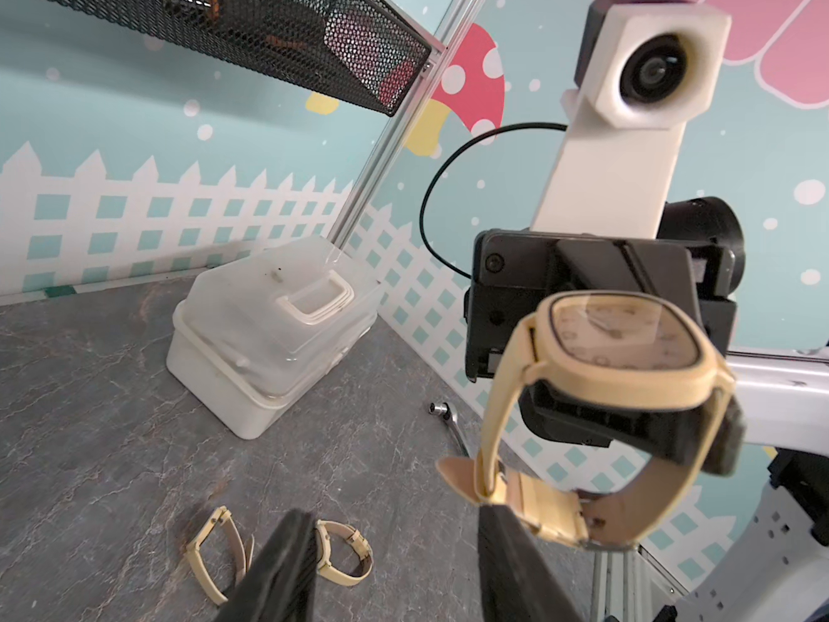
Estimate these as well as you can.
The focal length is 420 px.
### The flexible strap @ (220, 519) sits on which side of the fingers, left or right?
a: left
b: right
a

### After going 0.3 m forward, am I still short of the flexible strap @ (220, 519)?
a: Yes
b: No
b

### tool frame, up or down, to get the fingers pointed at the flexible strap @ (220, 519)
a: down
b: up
a

